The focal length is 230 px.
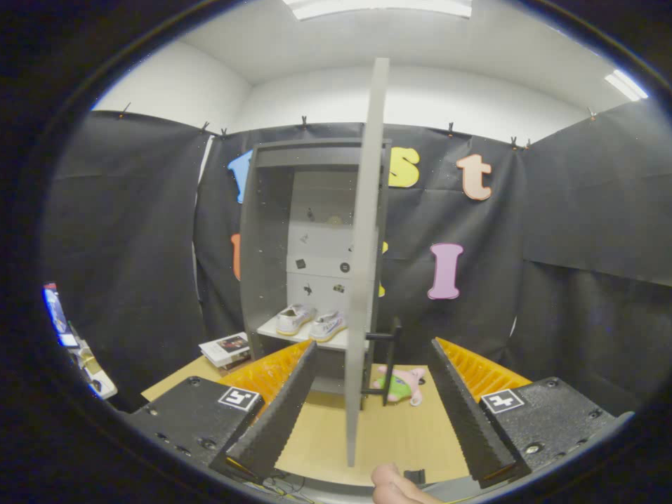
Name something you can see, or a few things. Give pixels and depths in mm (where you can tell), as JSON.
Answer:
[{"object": "small plush toy", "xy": [402, 386], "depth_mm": 725}, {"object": "open shoe cabinet door", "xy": [364, 279]}]

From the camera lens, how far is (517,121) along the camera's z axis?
0.88 m

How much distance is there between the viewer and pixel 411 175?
1025 millimetres

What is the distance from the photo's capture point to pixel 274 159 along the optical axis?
1.967ft

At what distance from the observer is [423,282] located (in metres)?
1.04

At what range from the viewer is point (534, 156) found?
2.539ft

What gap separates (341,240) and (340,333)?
15.01 inches

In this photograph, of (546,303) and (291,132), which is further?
(291,132)

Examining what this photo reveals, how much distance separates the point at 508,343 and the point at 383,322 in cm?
74.6

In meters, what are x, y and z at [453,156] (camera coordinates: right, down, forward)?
(0.585, -0.584, 0.982)

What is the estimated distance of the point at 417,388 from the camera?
736 millimetres

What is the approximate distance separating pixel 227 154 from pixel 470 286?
165.8 cm

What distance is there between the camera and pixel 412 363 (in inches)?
41.77

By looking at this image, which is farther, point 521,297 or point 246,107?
point 246,107

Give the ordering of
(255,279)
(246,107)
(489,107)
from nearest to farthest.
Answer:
(255,279)
(489,107)
(246,107)

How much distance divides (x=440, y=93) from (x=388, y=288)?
143.0 cm

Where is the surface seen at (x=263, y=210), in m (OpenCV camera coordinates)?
(-0.233, -0.151, 0.698)

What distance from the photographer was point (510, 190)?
92.1cm
